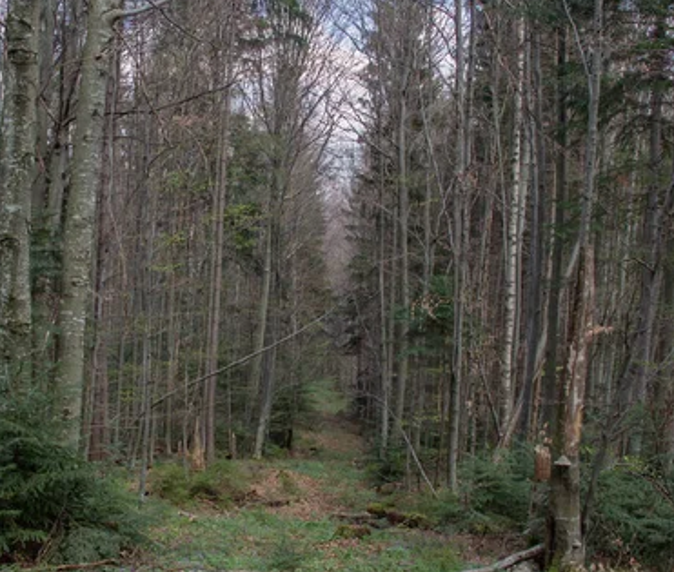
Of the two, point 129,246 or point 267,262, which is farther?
point 267,262

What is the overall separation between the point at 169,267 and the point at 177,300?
4.09 m

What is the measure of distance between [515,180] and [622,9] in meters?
5.03

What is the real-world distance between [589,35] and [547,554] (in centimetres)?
676

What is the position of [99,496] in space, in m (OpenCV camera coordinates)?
(-2.42, 2.15, 7.44)

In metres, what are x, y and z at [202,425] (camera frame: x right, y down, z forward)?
(-3.87, 4.02, 21.26)

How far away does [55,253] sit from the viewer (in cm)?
1136

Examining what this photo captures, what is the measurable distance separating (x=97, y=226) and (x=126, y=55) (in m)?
3.93

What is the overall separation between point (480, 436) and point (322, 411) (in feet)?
46.8

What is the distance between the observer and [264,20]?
22.3 m

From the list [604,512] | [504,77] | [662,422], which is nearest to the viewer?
[604,512]

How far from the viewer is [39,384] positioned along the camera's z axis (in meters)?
7.64

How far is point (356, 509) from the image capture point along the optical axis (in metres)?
16.0

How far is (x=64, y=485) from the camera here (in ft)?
23.4

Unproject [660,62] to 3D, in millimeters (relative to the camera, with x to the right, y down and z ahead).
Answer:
(4790, -3327, 11757)

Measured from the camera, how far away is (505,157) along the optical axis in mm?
20024

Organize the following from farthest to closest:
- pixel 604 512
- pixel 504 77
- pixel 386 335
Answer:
pixel 386 335
pixel 504 77
pixel 604 512

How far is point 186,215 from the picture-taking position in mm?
22318

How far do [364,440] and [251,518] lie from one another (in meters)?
15.9

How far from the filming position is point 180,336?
74.0 feet

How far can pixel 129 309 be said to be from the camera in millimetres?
18486

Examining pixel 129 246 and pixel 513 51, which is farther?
pixel 129 246

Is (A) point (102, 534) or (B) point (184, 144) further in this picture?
(B) point (184, 144)
